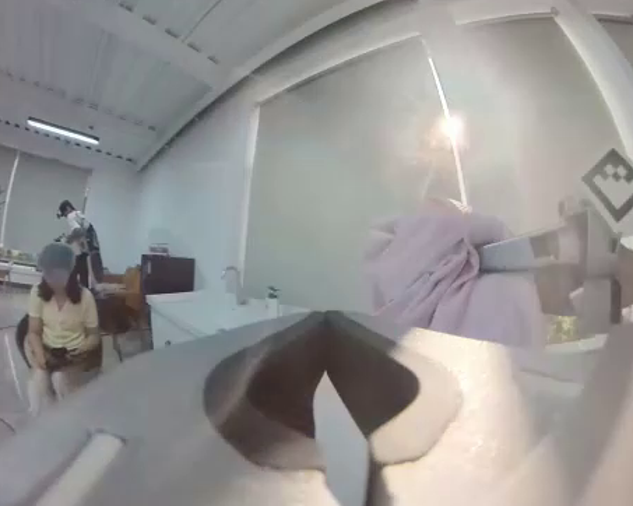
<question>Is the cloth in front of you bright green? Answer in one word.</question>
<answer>No</answer>
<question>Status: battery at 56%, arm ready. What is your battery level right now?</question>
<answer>My battery is at 56%.</answer>
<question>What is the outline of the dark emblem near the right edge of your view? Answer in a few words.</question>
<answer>A diamond shape</answer>
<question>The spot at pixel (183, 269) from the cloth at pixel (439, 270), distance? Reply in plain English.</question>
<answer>roughly 2.06 metres</answer>
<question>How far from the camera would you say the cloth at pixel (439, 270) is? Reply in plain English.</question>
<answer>Maybe 0.18 metres.</answer>
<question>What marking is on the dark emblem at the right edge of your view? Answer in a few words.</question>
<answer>A pale, blocky pixel-like design</answer>
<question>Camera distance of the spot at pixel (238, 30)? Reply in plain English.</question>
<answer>I'd estimate 1.07 metres.</answer>
